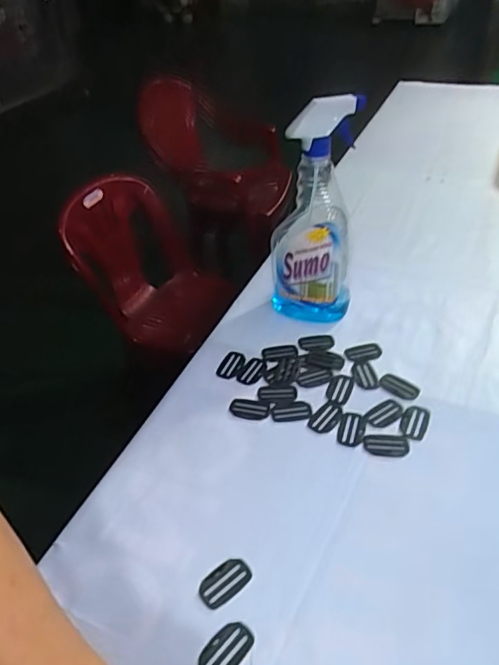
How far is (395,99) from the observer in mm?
1802

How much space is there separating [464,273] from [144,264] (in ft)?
3.057

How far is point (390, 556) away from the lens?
18.13 inches

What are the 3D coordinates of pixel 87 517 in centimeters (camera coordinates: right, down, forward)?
(-15.4, 17.6, 49.7)

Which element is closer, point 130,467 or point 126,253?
point 130,467

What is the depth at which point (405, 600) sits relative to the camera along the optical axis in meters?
0.433

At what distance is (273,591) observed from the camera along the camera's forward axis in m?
0.441

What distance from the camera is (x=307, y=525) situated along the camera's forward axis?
1.605ft

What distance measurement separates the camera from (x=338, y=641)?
41.0cm

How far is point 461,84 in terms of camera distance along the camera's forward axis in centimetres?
175.6

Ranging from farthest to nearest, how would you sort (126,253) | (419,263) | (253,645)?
(126,253), (419,263), (253,645)

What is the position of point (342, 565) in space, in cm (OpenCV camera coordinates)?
(8.2, 20.4, 45.7)

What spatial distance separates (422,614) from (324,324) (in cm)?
38.0

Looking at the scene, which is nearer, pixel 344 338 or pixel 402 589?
pixel 402 589

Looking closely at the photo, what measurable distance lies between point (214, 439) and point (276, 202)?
132.5 centimetres

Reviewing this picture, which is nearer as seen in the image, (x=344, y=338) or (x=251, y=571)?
(x=251, y=571)

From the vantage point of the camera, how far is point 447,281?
76.4 centimetres

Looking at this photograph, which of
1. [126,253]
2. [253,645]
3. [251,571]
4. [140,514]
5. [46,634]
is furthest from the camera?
[126,253]

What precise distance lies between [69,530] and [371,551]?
27.9cm

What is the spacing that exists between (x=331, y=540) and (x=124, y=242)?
1111mm

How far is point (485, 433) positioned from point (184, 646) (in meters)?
0.366

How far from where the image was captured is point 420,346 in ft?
2.200

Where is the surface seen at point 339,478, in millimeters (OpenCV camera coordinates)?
(91, 147, 526)
